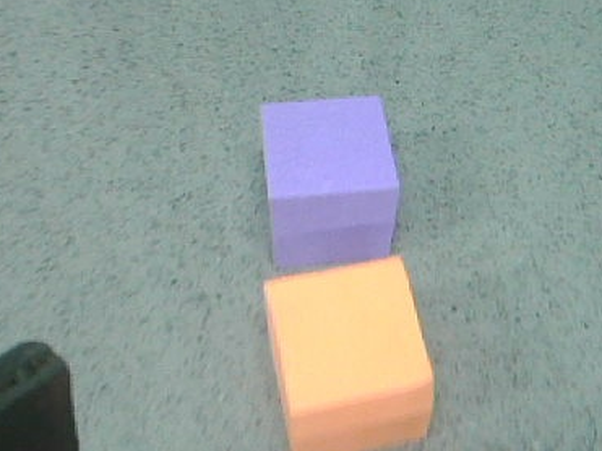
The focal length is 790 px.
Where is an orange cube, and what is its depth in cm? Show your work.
Position in the image: (349, 354)
Endpoints: (334, 268), (368, 448)
Size in the image = √((368 − 334)² + (448 − 268)²) = 183 px
True size ≈ 7.8 cm
Distance = focal length × true size ÷ size in the image = 790 × 7.8 ÷ 183 = 33.7 cm
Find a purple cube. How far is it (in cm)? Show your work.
Position in the image: (331, 179)
Endpoints: (268, 186), (396, 175)
Size in the image = √((396 − 268)² + (186 − 175)²) = 128 px
True size ≈ 5.9 cm
Distance = focal length × true size ÷ size in the image = 790 × 5.9 ÷ 128 = 36.4 cm
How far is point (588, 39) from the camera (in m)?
0.520
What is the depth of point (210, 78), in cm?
48.6
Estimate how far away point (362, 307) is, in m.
0.322
